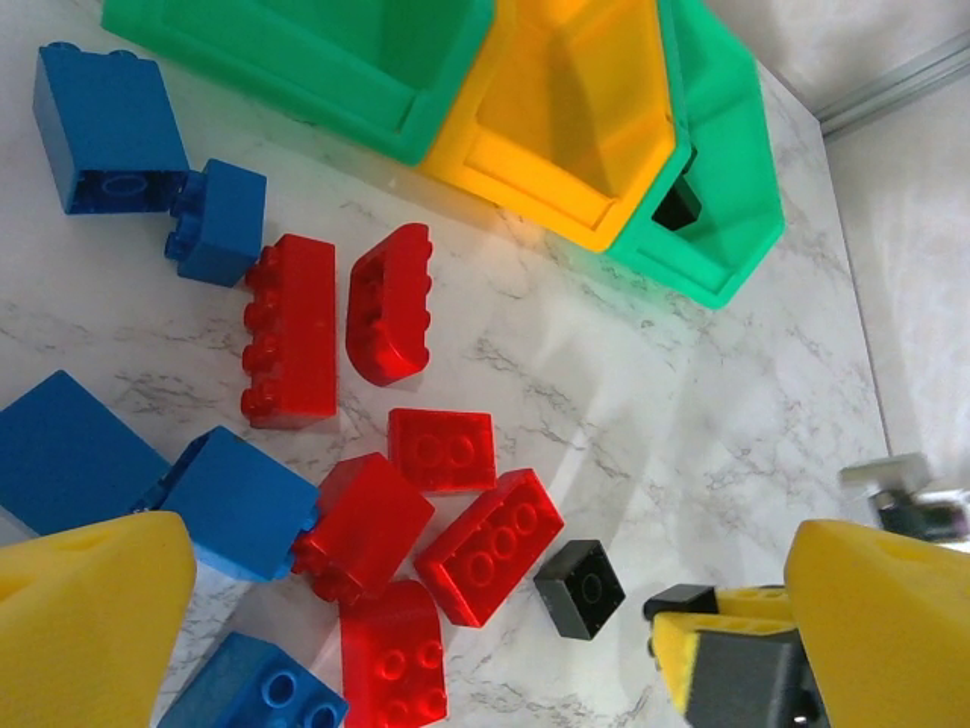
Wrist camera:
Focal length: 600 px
what's the side-to-side gap from the fingers to the green bin @ [366, 69]
Answer:
50 millimeters to the left
How far is the blue brick @ [102, 112] from the end of the gripper fingers?
Answer:
175 millimeters
Is the orange-yellow bin @ [556, 132] on the gripper's right or left side?
Answer:
Right
In the end effector frame, what up/down move lines me up with the orange-yellow bin @ [556, 132]?
Answer:
15 millimeters up
At what distance from the camera does the orange-yellow bin @ [556, 132] appear?
Answer:
365 millimeters
What is the up/down distance the TCP must travel in the tool frame to align with the green bin @ [366, 69]?
Answer:
59 millimeters up
What distance along the pointing axis separates the jaws from the green bin @ [366, 69]?
Answer:
185 millimeters
